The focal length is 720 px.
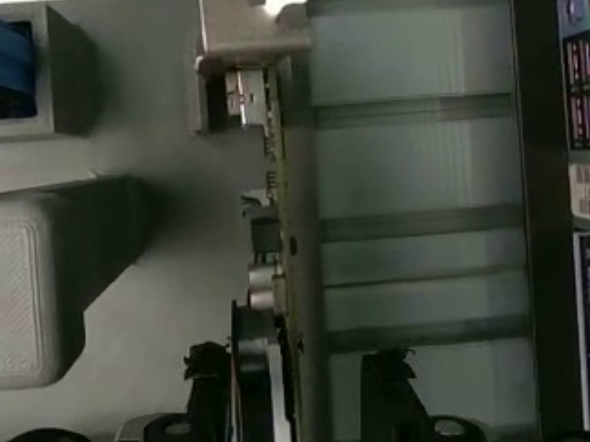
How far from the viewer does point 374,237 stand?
0.839 ft

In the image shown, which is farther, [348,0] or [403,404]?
[348,0]

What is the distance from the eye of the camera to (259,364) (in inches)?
6.99

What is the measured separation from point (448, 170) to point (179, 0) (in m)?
0.110

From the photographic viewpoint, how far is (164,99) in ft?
0.794

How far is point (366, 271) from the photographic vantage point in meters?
0.257

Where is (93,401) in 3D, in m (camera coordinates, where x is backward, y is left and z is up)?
(-0.250, 0.070, -0.062)

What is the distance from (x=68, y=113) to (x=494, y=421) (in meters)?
0.180

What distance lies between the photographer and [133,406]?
251 mm

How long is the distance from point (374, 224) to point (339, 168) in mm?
23

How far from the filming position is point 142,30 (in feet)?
0.785

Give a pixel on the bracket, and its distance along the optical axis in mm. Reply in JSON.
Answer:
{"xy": [252, 26], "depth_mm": 123}

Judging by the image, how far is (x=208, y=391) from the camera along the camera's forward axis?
130mm

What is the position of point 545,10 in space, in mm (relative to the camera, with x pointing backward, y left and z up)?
(-232, -82, 69)

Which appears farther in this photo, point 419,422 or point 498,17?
point 498,17

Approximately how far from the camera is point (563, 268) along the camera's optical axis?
0.801 feet

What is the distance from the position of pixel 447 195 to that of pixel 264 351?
4.20 inches

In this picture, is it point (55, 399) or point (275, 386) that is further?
point (55, 399)
